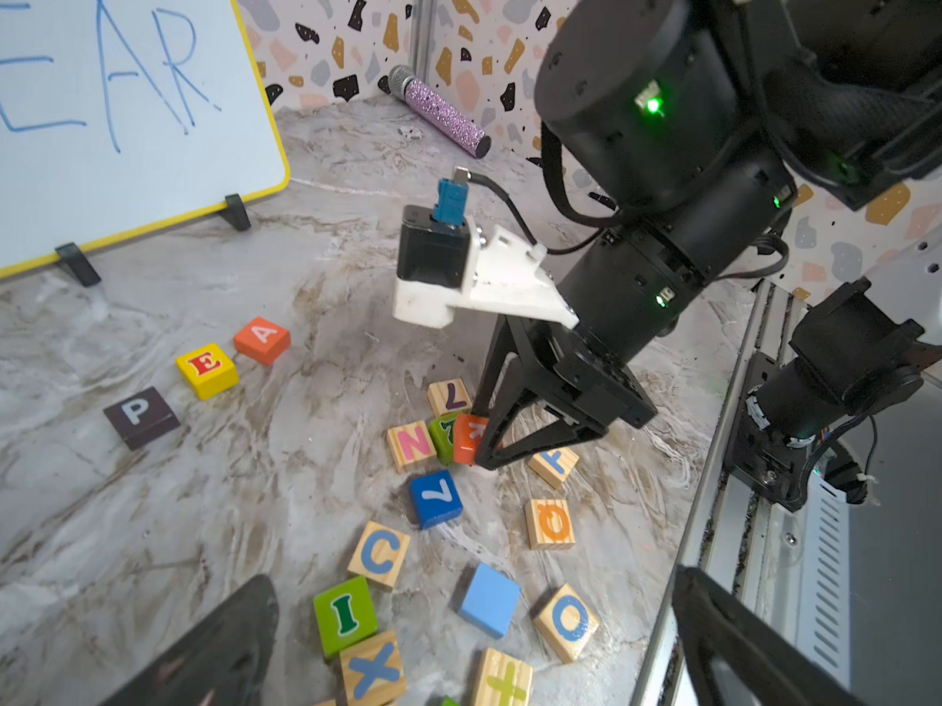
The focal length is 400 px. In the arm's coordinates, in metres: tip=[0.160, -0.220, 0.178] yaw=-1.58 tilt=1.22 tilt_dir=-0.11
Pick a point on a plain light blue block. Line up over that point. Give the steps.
Plain light blue block: at (491, 599)
Spot straight below the gripper: (401, 677)
Gap right in the picture ≈ 0.050 m
Gap up in the picture ≈ 0.037 m
Picture right, in the arm's axes = (cos(yaw), sin(yaw)) = (cos(-1.58), sin(-1.58)) = (-0.009, -1.000)
Picture up, in the arm's axes = (-sin(yaw), cos(yaw)) = (1.000, -0.009)
Move = gap right · picture right + gap up · picture up = 0.050 · (-0.009, -1.000) + 0.037 · (1.000, -0.009) = (0.037, -0.050) m
Target = tip + move = (0.160, -0.220) + (0.037, -0.050) = (0.197, -0.270) m
Length of the move = √(0.037² + (-0.050)²) = 0.062 m
Lined up to begin with (within 0.02 m)? 0.062 ≥ 0.02, so no
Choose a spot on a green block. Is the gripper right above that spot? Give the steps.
Green block: at (342, 606)
Spot straight below the gripper: (401, 677)
Gap right in the picture ≈ -0.037 m
Gap up in the picture ≈ 0.029 m
Picture right, in the arm's axes = (cos(yaw), sin(yaw)) = (cos(-1.58), sin(-1.58)) = (-0.009, -1.000)
Picture up, in the arm's axes = (-sin(yaw), cos(yaw)) = (1.000, -0.009)
Move = gap right · picture right + gap up · picture up = -0.037 · (-0.009, -1.000) + 0.029 · (1.000, -0.009) = (0.029, 0.037) m
Target = tip + move = (0.160, -0.220) + (0.029, 0.037) = (0.189, -0.183) m
Length of the move = √(0.029² + 0.037²) = 0.047 m
Lined up (within 0.02 m)? 0.047 ≥ 0.02, so no
